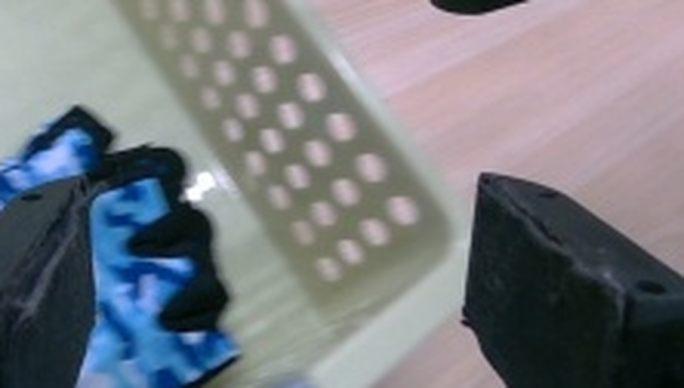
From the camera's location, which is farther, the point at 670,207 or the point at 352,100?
the point at 670,207

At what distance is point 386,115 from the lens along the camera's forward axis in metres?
0.190

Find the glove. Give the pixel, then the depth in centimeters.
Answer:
(134, 250), 20.3 centimeters

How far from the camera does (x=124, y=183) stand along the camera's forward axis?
0.692ft

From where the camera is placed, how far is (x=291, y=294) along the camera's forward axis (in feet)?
0.803

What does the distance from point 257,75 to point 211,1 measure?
0.099 feet

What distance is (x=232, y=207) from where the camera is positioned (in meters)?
0.249

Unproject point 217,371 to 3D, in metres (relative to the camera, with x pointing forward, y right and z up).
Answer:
(0.205, -0.039, -0.055)

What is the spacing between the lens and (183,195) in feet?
0.756

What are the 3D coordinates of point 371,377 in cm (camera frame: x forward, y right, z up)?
(15.5, 0.6, -4.1)

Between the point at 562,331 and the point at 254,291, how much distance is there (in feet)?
0.554

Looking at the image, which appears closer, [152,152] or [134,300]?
[134,300]

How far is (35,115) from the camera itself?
230 mm

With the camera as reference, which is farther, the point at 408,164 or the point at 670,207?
the point at 670,207

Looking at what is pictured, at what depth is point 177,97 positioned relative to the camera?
0.846 ft

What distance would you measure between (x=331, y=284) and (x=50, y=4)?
0.157 meters

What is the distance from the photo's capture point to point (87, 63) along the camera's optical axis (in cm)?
24.9

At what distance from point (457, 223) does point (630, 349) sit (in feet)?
0.366
